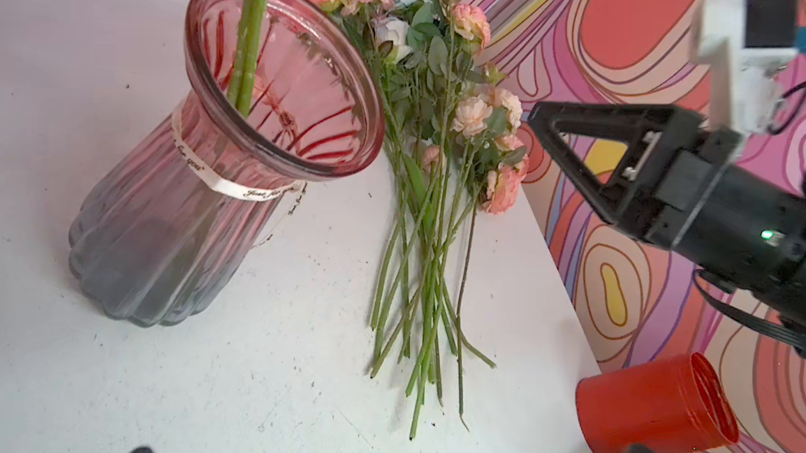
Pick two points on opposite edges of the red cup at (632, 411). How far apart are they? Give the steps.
Physical size ≈ 18.0 cm
Opposite edges: (579, 420), (725, 397)
Size in the image = √((725 - 579)² + (420 - 397)²) = 148 px
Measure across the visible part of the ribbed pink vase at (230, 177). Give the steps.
Physical size ≈ 20.8 cm
Opposite edges: (153, 324), (319, 10)
Size in the image = √((319 - 153)² + (324 - 10)²) = 355 px
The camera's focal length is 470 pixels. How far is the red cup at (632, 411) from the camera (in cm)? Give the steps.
Distance from the camera = focal length × physical size / size in the image = 470 × 18.0 / 148 = 57.2 cm
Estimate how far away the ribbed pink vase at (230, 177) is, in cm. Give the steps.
Distance from the camera = focal length × physical size / size in the image = 470 × 20.8 / 355 = 27.5 cm
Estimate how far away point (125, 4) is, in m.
0.428
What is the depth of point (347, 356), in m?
0.425
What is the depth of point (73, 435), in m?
0.275
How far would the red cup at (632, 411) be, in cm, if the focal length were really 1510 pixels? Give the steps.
Distance from the camera = focal length × physical size / size in the image = 1510 × 18.0 / 148 = 183.6 cm
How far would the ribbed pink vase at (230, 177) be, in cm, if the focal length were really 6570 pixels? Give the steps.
Distance from the camera = focal length × physical size / size in the image = 6570 × 20.8 / 355 = 384.9 cm
